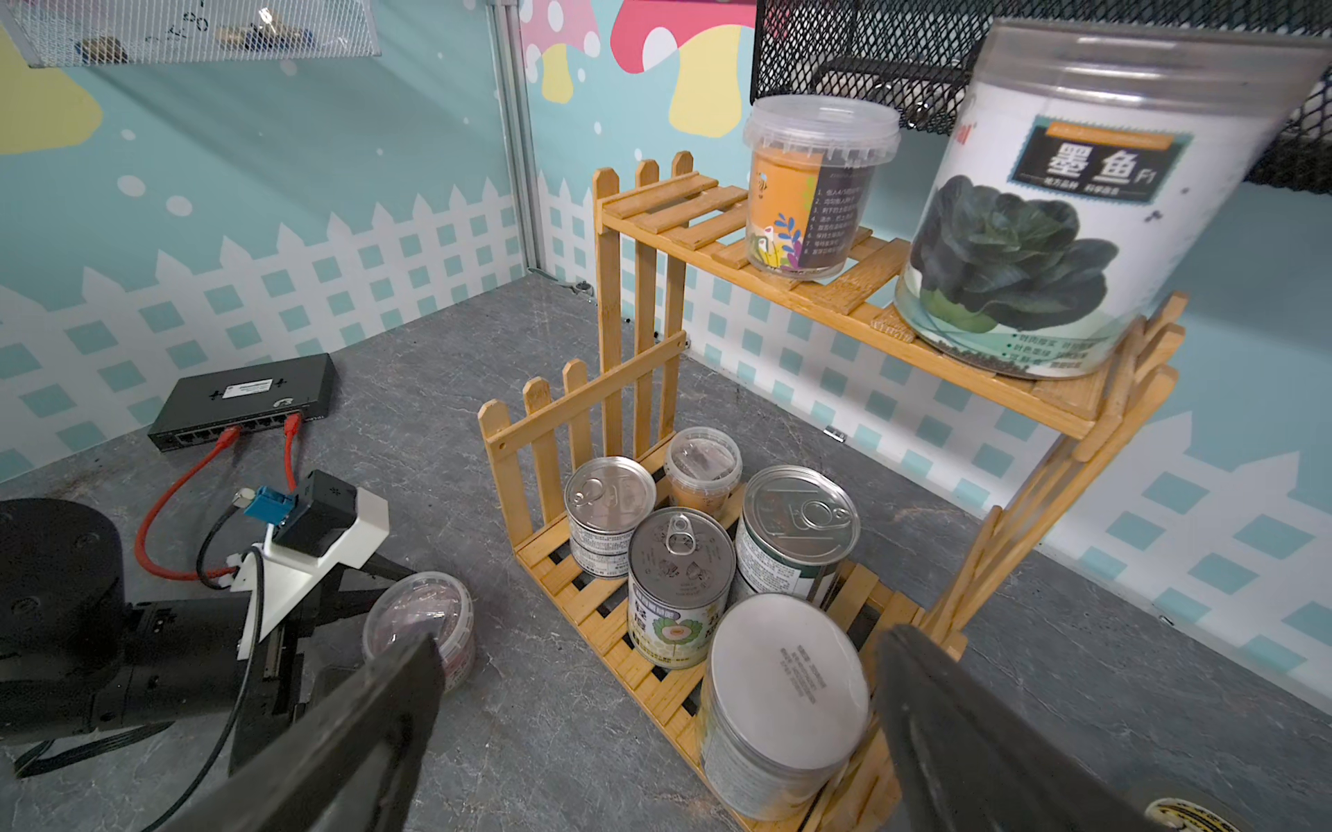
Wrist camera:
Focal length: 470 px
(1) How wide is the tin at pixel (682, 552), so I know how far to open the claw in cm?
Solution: ~6.8 centimetres
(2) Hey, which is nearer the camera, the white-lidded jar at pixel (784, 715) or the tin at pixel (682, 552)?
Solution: the white-lidded jar
